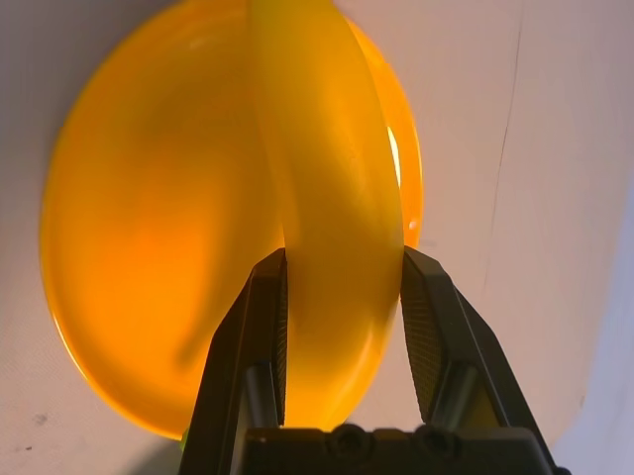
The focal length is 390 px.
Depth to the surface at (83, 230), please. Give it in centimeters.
The depth is 12.9 centimeters.
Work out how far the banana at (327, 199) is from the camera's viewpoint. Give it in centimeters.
Roughly 10.7 centimeters from the viewpoint.
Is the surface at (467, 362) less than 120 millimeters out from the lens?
Yes
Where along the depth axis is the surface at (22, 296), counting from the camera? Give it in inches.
Depth: 4.8 inches.
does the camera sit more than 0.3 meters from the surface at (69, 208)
No
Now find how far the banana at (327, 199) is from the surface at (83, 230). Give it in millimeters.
Around 84 millimeters, point to point.
